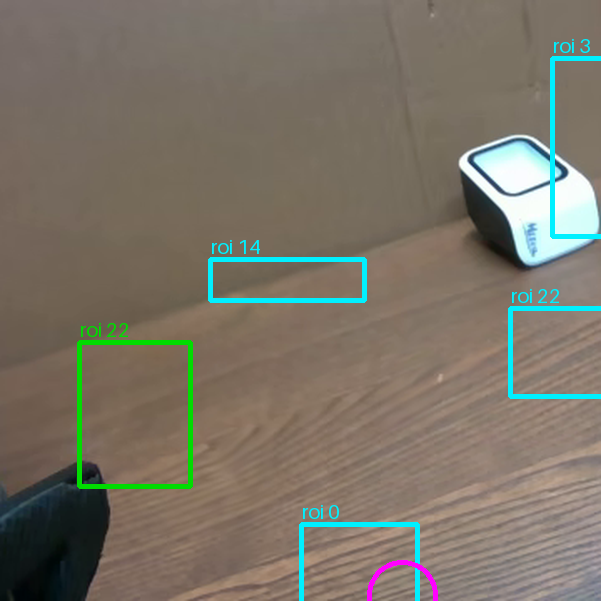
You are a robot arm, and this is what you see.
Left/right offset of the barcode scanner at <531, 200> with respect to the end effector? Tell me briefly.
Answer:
Just about 13.3 cm right.
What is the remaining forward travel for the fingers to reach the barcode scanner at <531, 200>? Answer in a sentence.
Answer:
The barcode scanner at <531, 200> is 40.4 cm ahead.
